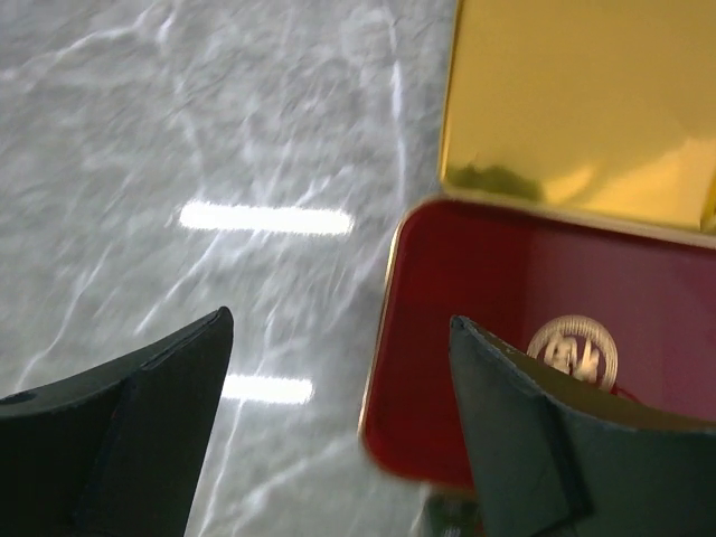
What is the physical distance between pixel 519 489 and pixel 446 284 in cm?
18.0

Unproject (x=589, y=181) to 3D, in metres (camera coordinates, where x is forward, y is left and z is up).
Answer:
(0.256, -0.137, 0.053)

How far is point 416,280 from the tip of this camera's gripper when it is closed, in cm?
11.9

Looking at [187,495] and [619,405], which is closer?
[619,405]

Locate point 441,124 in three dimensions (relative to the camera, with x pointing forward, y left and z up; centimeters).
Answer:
(25.7, -5.0, 8.6)

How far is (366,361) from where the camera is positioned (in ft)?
0.88

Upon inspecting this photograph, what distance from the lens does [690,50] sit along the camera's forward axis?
0.815 ft

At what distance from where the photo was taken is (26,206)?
27.0 cm

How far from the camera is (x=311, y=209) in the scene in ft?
0.86

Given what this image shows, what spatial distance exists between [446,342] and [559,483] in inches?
7.76

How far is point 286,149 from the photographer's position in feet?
0.86

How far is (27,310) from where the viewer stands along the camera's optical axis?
0.28m

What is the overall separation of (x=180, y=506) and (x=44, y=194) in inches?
9.59

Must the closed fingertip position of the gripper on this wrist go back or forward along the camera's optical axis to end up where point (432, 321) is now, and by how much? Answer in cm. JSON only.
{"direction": "forward", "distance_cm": 11.3}

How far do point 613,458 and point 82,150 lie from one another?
1.010 feet

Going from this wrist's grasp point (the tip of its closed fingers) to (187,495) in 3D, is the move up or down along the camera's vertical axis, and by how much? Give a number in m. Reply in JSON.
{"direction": "down", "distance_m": 0.041}

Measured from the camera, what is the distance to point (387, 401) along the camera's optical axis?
0.27m

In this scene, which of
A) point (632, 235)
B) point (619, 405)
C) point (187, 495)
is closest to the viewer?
point (619, 405)

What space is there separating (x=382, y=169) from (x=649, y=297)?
0.18m

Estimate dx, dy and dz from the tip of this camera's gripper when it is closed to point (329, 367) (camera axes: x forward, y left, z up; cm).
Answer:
(12.1, 1.1, -4.2)

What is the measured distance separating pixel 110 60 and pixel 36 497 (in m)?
0.28

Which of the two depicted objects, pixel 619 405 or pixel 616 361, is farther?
pixel 616 361

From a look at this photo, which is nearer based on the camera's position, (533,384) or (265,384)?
(533,384)

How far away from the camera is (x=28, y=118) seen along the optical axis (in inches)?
10.47

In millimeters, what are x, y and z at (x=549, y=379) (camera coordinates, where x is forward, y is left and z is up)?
(89, -40, -22)

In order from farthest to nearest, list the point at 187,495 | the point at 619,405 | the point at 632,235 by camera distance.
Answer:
the point at 632,235
the point at 187,495
the point at 619,405

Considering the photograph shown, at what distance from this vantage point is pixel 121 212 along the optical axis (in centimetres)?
26.8
